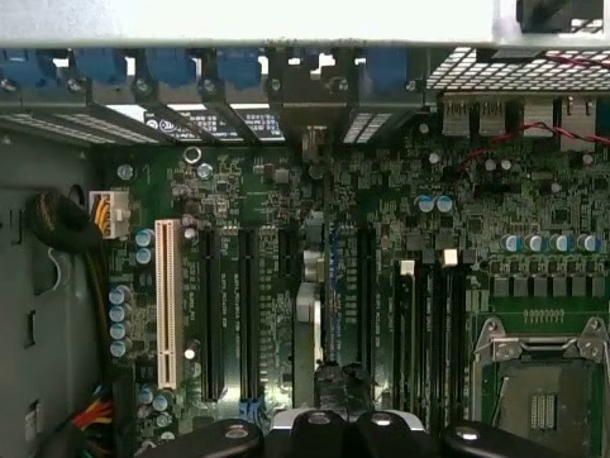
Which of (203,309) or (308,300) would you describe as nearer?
(308,300)

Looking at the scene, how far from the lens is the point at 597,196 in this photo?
0.258 metres

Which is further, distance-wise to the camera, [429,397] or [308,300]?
[429,397]

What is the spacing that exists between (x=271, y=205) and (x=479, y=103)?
115 millimetres

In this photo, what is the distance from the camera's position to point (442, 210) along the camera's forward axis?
25.1 cm

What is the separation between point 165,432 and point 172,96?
190 millimetres

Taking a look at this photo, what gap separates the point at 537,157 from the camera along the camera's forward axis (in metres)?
0.258

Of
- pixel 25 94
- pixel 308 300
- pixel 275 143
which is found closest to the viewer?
pixel 25 94

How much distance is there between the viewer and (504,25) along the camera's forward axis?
0.109 meters

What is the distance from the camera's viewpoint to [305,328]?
7.81 inches

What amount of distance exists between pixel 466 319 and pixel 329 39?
0.638ft

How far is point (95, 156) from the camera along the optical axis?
0.855ft

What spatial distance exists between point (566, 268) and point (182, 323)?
8.05 inches

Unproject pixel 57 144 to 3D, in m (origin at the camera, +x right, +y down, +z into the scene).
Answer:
(-0.112, -0.038, 0.228)

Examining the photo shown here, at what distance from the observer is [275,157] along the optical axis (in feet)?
0.855

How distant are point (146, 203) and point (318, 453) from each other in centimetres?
19.8

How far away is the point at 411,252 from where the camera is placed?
259 millimetres

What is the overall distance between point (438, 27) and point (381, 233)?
16.0 cm

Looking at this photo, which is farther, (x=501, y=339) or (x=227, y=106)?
(x=501, y=339)

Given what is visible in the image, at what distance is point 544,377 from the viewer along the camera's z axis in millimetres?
262

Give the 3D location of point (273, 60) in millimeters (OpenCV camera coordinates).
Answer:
(-9, -49, 145)

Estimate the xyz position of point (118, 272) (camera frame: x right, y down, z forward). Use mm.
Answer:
(-98, 23, 264)

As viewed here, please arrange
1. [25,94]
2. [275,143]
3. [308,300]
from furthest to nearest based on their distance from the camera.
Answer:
[275,143]
[308,300]
[25,94]
